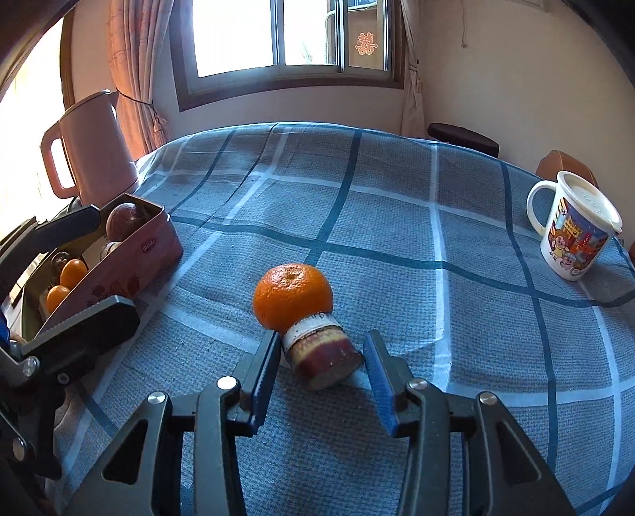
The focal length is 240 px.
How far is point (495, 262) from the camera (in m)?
0.19
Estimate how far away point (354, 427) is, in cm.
10.5
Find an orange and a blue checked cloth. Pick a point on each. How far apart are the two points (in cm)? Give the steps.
Orange: pixel (289, 293), depth ≈ 12.7 cm
Blue checked cloth: pixel (422, 239), depth ≈ 20.8 cm
Difference in the image plane ≈ 11.7 cm
Depth difference = 20.8 - 12.7 = 8.1 cm
Total distance = sqrt(difference in the image plane^2 + depth difference^2) = sqrt(11.7^2 + 8.1^2) = 14.2 cm
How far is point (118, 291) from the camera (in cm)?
15.1
